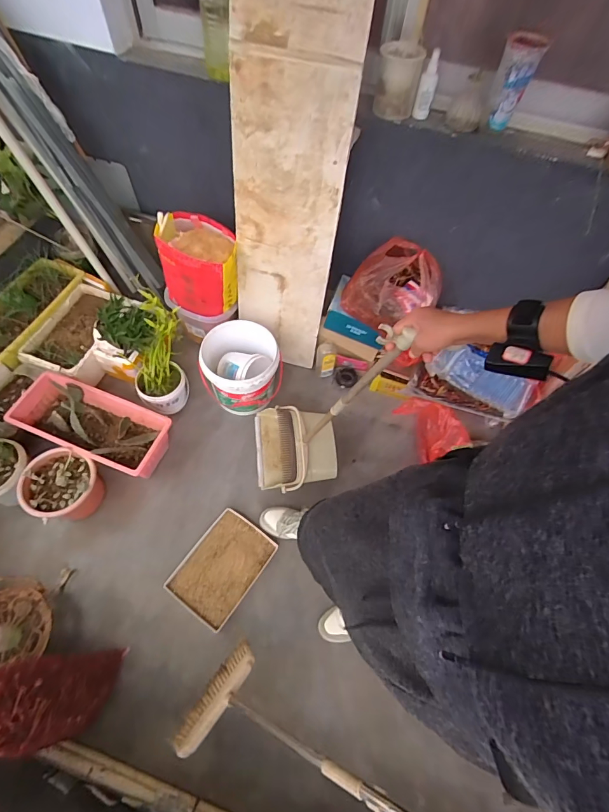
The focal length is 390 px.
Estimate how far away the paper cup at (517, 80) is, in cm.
88.7
